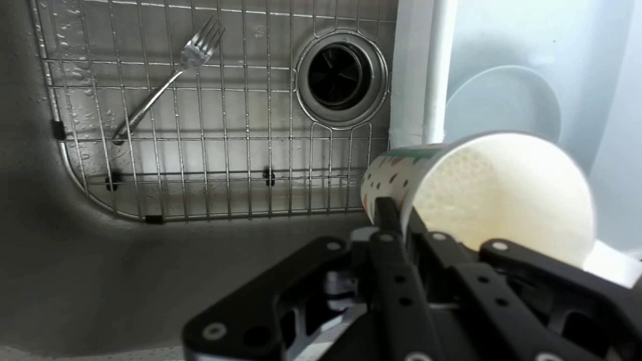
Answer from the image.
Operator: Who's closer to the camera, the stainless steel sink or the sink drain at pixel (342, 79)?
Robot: The stainless steel sink is closer.
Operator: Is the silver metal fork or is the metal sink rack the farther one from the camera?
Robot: The more distant is the metal sink rack.
